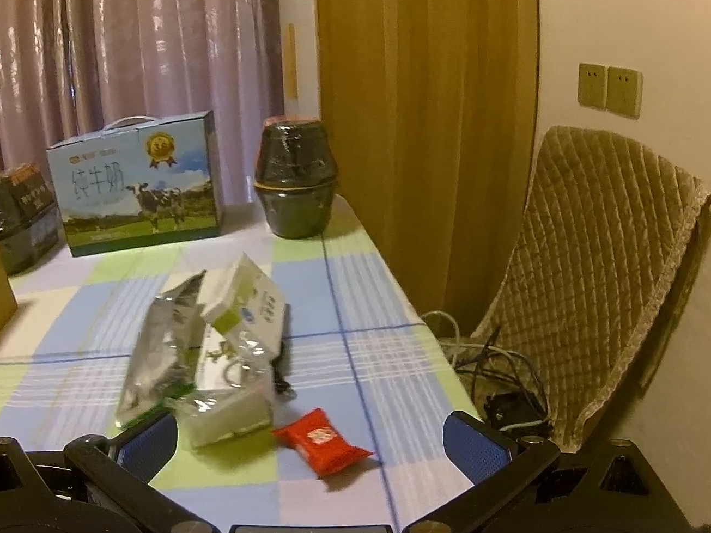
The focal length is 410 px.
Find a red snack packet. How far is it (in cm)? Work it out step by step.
Position in the image: (323, 444)
Edge pixels: (304, 461), (336, 429)
Size in pixels = sqrt((336 - 304)**2 + (461 - 429)**2) = 45 px
Physical size ~ 3.2 cm
Depth = focal length * physical size / size in pixels = 410 * 3.2 / 45 = 29.2 cm
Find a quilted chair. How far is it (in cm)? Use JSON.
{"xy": [601, 278], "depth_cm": 57.1}
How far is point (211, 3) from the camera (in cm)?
115.2
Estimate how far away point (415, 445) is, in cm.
29.3
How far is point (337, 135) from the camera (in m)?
0.740
